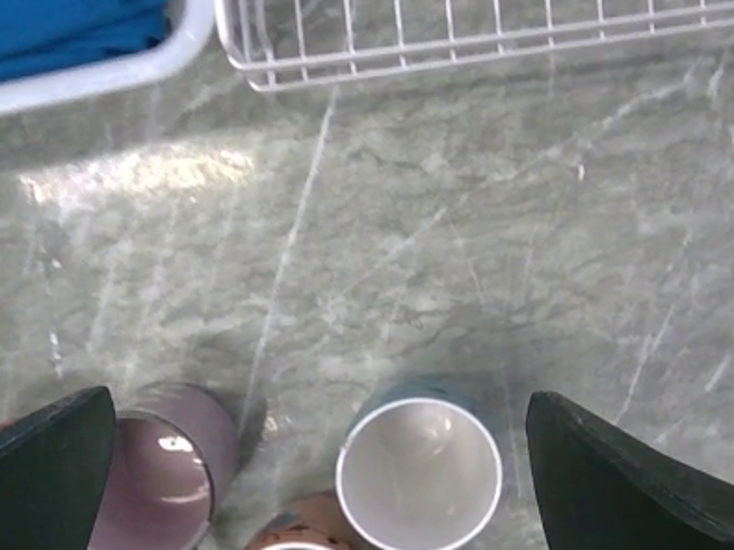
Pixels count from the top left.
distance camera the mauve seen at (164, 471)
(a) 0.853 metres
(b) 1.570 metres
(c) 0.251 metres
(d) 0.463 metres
(d)
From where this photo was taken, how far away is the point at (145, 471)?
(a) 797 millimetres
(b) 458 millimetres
(b)
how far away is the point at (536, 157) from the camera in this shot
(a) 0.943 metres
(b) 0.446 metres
(b)
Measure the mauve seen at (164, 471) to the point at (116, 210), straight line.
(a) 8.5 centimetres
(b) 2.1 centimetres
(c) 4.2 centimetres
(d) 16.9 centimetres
(d)
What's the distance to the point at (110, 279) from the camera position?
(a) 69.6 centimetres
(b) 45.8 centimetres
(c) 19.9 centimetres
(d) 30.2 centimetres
(b)
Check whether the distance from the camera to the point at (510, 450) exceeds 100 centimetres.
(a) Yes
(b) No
(b)
